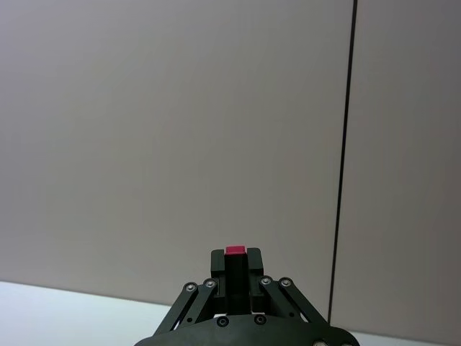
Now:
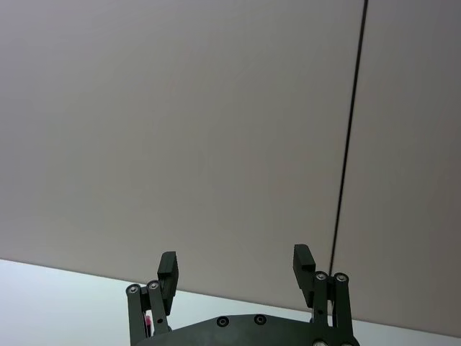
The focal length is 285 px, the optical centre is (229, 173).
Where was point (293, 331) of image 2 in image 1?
on the gripper
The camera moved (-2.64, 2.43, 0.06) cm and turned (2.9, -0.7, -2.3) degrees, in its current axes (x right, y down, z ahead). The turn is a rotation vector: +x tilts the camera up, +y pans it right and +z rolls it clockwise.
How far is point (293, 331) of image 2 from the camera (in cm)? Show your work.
In image 1: it moves with the camera, so can't triangulate
Depth ~ 9.6 cm
